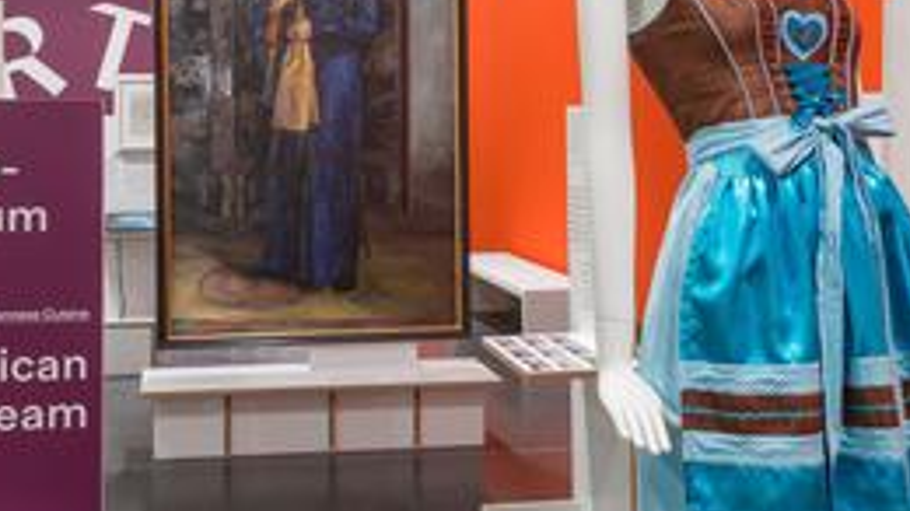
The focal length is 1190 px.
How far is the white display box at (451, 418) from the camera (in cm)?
489.8
